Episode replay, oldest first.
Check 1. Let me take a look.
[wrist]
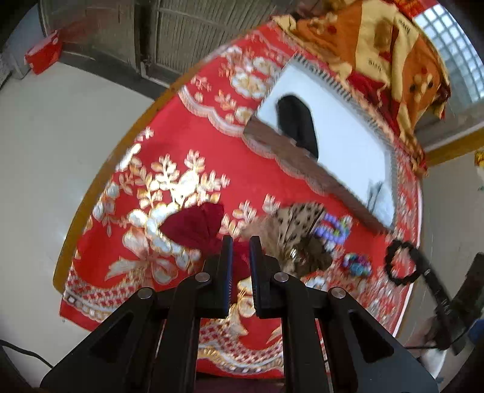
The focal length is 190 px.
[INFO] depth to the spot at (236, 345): 173 millimetres.
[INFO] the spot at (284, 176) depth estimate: 237 millimetres.
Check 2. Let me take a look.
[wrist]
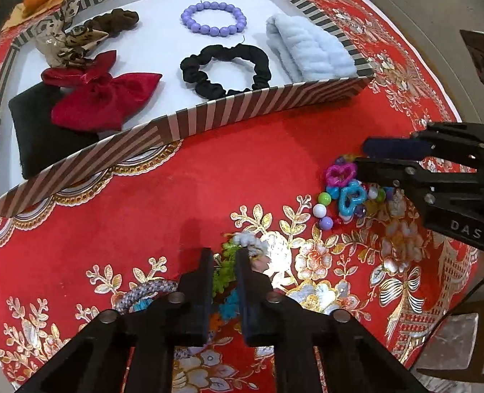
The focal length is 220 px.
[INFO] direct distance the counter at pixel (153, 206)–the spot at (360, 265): 155 millimetres.
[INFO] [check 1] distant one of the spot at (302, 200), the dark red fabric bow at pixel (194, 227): The spot at (302, 200).
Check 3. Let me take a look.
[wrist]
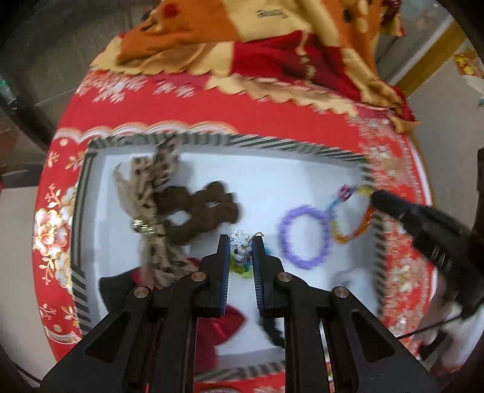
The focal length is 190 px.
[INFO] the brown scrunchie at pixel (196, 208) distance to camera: 155 millimetres.
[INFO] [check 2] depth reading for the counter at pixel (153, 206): 130 millimetres.
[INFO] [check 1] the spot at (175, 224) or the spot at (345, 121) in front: The spot at (175, 224).
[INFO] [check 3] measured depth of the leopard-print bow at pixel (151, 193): 142 millimetres.
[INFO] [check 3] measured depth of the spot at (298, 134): 232 millimetres.
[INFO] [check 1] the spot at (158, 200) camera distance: 181 millimetres.
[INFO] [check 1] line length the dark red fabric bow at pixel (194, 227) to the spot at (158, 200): 47 millimetres.
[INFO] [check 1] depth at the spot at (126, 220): 164 millimetres.
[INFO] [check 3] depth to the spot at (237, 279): 164 millimetres.
